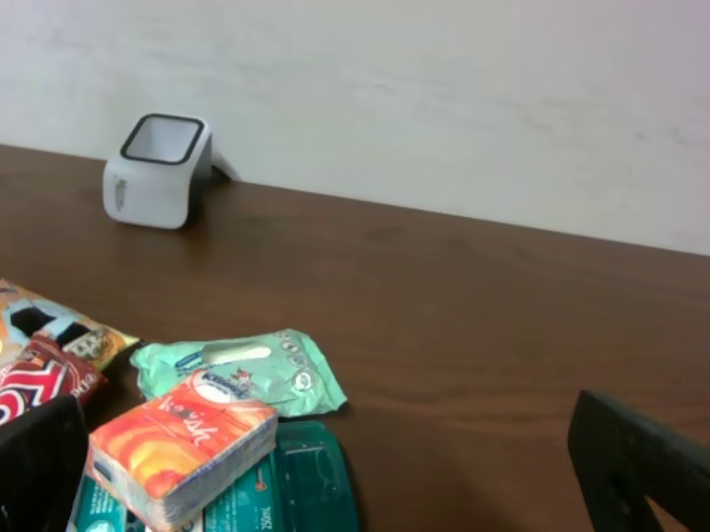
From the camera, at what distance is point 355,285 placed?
43.8 cm

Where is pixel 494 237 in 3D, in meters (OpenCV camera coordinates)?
(0.160, -0.033, 0.567)

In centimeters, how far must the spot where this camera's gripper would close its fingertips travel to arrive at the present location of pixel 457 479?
21.7

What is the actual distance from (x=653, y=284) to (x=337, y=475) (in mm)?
440

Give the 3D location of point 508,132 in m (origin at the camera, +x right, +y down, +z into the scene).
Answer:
(0.169, -0.149, 0.546)

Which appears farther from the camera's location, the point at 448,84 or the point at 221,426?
the point at 448,84

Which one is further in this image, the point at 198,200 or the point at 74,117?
the point at 74,117

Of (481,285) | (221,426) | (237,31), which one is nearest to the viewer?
(221,426)

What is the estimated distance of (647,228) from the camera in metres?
0.59

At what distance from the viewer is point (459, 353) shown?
37.8cm

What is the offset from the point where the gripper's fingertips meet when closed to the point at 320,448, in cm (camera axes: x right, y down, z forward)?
(-1.0, 5.7, 14.6)

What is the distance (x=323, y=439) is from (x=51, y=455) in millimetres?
182

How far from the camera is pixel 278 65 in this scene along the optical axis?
53.0 cm

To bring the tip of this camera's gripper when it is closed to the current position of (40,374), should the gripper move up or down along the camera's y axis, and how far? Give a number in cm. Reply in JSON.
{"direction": "down", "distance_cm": 2.3}

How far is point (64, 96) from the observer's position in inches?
22.22

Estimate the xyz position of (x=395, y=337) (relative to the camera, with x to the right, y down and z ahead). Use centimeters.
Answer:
(3.1, 5.7, 38.4)

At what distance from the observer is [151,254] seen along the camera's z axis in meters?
0.43

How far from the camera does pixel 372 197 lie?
59.8cm

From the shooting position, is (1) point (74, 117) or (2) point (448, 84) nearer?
(2) point (448, 84)

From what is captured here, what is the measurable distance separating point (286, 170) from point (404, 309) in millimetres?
264

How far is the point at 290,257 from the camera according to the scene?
462mm

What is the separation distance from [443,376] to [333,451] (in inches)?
5.35

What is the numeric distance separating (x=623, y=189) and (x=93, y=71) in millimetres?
635

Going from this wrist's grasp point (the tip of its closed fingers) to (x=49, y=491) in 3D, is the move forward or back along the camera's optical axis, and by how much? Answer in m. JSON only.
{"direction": "back", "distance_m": 0.017}

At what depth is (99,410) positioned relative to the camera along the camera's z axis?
0.28 meters

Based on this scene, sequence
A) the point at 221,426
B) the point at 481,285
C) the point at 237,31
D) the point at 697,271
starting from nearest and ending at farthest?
1. the point at 221,426
2. the point at 481,285
3. the point at 237,31
4. the point at 697,271

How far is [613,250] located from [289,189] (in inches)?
15.44
